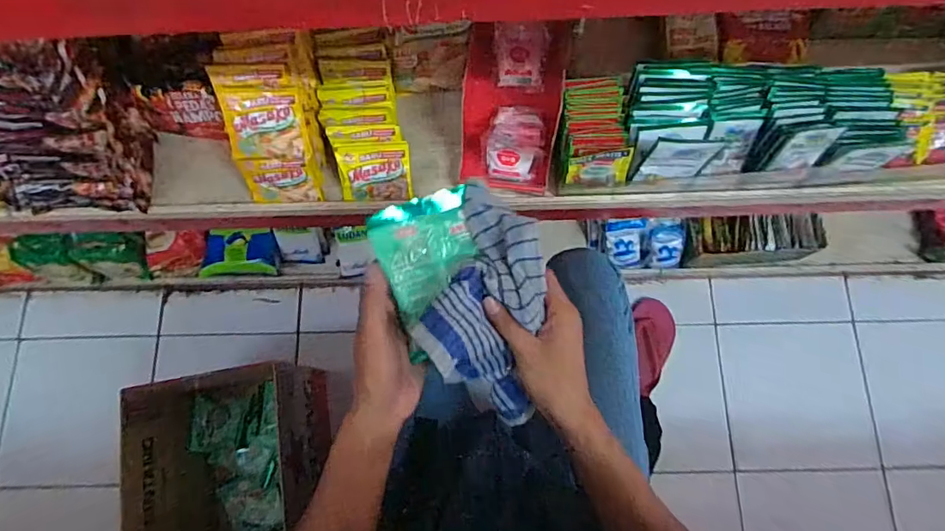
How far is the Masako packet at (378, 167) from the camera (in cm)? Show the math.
Endpoints: (337, 169), (411, 169)
Physical size ≈ 9.1 cm
Apparent size = 411 − 337 = 74 px
Focal length ≈ 510 px
Depth = focal length × physical size / apparent size = 510 × 9.1 / 74 = 62.7 cm
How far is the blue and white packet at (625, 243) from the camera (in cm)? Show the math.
Endpoints: (625, 218), (625, 268)
Physical size ≈ 9.9 cm
Apparent size = 268 − 218 = 50 px
Depth = focal length × physical size / apparent size = 510 × 9.9 / 50 = 101.0 cm
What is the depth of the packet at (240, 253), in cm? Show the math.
Endpoints: (203, 262), (281, 260)
Physical size ≈ 15.7 cm
Apparent size = √((281 − 203)² + (262 − 260)²) = 78 px
Depth = focal length × physical size / apparent size = 510 × 15.7 / 78 = 102.7 cm
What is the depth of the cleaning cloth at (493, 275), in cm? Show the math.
Endpoints: (468, 184), (515, 425)
Physical size ≈ 23.3 cm
Apparent size = √((515 − 468)² + (425 − 184)²) = 246 px
Depth = focal length × physical size / apparent size = 510 × 23.3 / 246 = 48.3 cm
